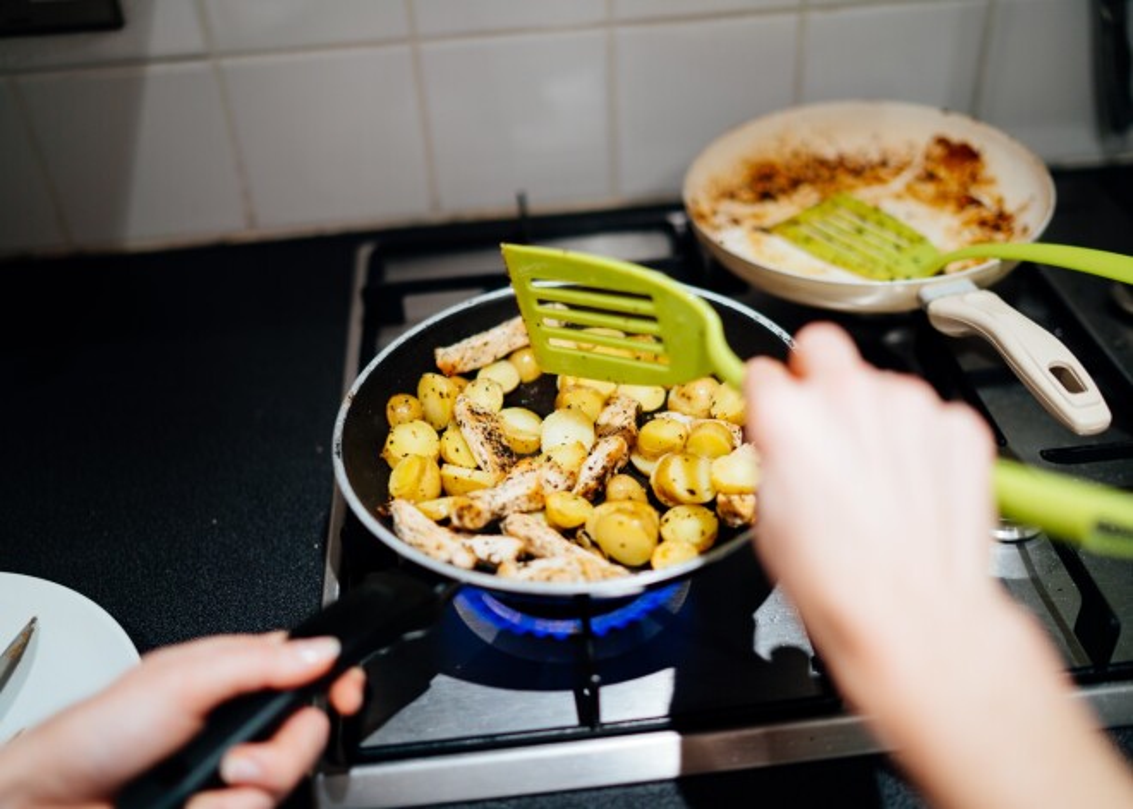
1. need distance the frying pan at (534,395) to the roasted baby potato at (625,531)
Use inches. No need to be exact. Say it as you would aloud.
Seven inches
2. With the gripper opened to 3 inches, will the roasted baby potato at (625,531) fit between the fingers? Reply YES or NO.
YES
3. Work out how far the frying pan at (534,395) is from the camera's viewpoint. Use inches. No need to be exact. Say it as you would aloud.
Thirty-seven inches
